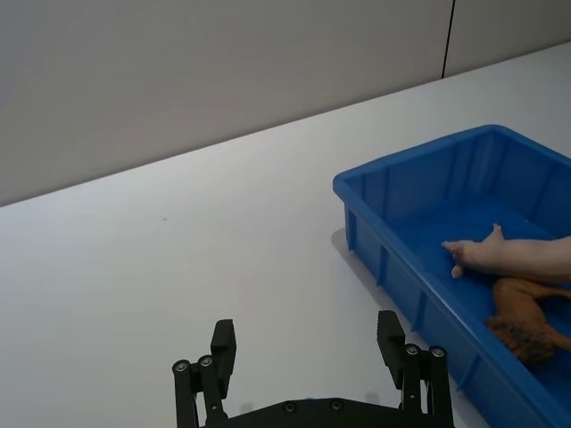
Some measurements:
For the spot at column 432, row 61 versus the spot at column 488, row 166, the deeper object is the spot at column 432, row 61.
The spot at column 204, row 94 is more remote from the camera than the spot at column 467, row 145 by 0.142 metres.
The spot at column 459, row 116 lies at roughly 0.496 metres from the camera.
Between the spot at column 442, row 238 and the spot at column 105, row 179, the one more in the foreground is the spot at column 442, row 238.
